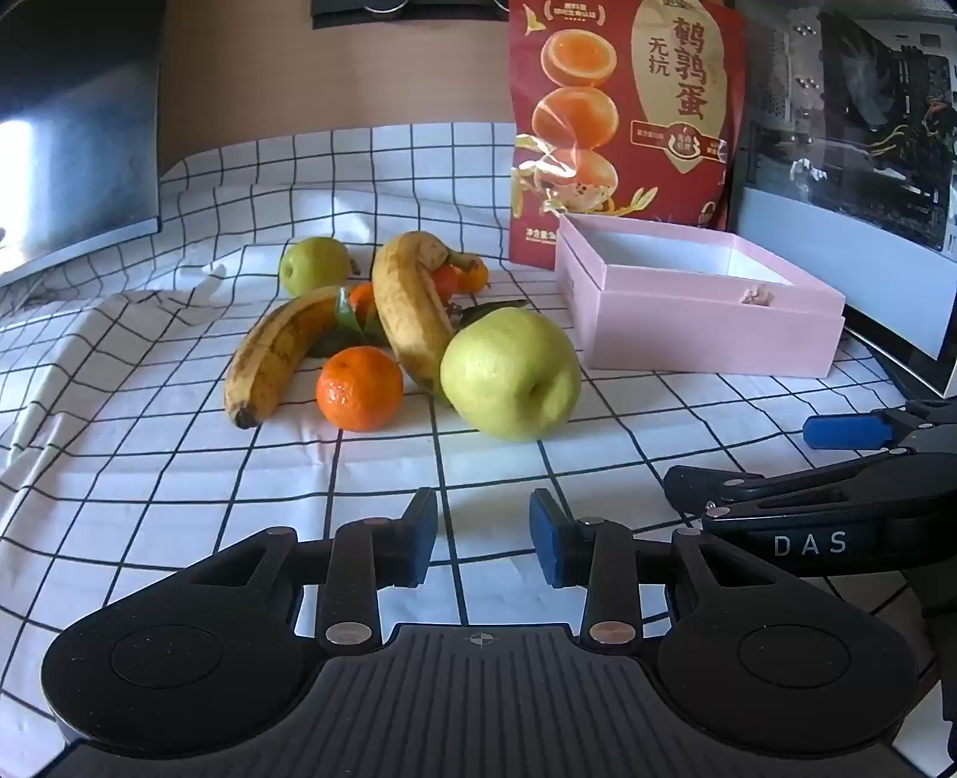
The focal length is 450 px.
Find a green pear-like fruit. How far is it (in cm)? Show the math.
Position in the image: (509, 374)
Endpoints: (458, 412), (569, 339)
Apparent span = sqrt((569 - 458)^2 + (412 - 339)^2) = 133 px
Actual span ≈ 5.8 cm
Distance = focal length * actual span / apparent span = 450 * 5.8 / 133 = 19.6 cm
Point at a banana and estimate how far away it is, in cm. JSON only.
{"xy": [264, 363], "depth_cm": 21.8}
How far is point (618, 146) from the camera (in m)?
0.38
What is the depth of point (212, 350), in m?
0.30
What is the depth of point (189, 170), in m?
0.40
